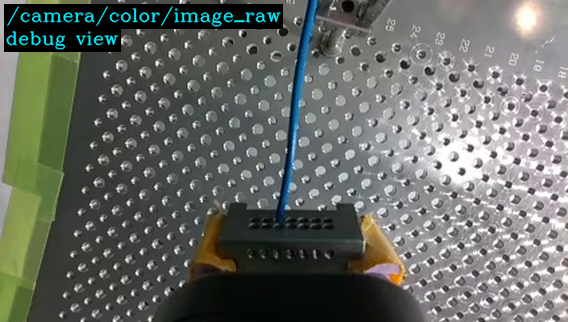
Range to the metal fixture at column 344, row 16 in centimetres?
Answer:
20.0 centimeters
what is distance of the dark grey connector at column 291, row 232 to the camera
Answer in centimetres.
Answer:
11.8 centimeters
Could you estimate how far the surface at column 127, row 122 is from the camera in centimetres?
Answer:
33.7 centimeters
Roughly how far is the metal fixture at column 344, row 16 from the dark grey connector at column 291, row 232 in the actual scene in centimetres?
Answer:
12.8 centimeters
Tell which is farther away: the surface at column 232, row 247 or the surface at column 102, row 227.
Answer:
The surface at column 102, row 227
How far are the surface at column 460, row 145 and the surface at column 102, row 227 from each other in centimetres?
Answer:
31.1 centimeters
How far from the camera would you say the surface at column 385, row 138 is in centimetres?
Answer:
33.2 centimeters
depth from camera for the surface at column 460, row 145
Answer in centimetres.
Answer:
32.9 centimeters
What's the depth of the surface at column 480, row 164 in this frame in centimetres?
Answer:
33.1 centimeters
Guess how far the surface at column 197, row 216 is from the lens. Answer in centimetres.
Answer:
34.8 centimeters
